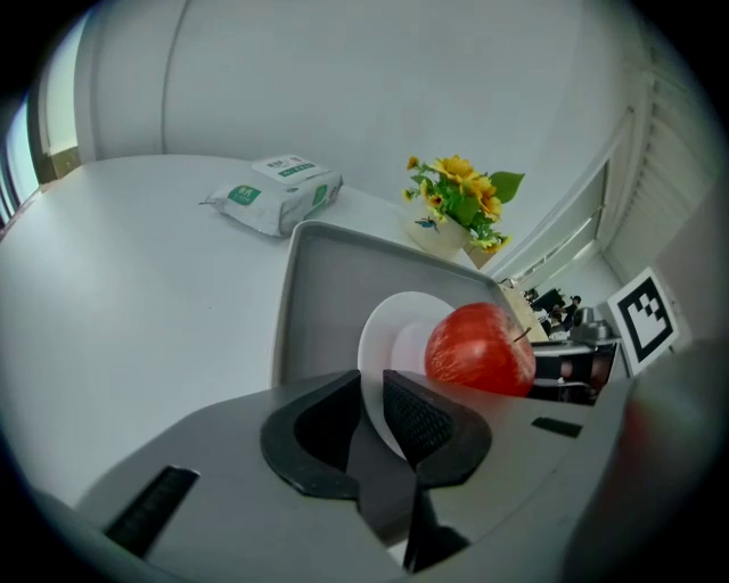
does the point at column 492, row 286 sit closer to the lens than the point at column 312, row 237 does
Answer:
No
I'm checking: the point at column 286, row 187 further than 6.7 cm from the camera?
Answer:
Yes
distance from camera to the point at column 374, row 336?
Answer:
Approximately 12.8 cm
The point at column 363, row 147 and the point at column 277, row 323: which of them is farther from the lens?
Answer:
The point at column 363, row 147
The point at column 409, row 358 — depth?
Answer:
Approximately 13.0 cm
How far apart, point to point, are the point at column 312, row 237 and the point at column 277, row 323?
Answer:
Approximately 10.4 cm
